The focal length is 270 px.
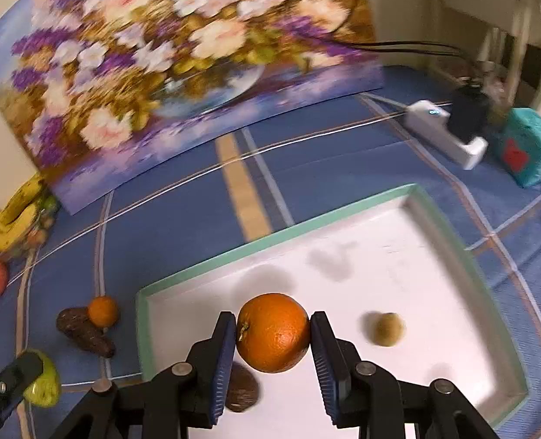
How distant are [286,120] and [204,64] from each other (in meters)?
0.142

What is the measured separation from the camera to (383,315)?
0.193 metres

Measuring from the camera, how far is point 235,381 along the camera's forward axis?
0.162 m

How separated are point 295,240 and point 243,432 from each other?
0.172 meters

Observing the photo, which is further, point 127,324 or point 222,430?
point 127,324

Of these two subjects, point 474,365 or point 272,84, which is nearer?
point 474,365

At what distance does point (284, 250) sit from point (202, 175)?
15.9 cm

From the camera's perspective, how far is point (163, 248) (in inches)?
10.91

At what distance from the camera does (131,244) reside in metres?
0.294

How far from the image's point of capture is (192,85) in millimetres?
322

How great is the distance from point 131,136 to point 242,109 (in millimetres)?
165

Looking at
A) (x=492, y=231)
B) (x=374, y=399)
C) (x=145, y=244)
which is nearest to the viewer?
(x=374, y=399)

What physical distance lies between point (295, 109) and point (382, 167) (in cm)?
17.1

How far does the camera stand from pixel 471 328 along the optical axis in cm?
16.4

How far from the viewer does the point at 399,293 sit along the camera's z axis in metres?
0.200

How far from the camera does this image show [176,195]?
32.2 cm

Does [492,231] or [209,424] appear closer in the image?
[209,424]

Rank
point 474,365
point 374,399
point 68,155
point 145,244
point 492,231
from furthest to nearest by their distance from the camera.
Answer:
point 68,155 → point 145,244 → point 492,231 → point 474,365 → point 374,399

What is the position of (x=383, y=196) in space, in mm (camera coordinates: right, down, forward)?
(104, -23, 232)

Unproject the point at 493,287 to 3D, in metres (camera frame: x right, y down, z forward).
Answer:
(0.210, 0.056, 0.179)

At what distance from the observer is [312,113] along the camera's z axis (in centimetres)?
37.0

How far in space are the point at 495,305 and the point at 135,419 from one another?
0.791 ft

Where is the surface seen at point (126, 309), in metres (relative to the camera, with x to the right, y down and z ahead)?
(-0.156, 0.093, 0.245)
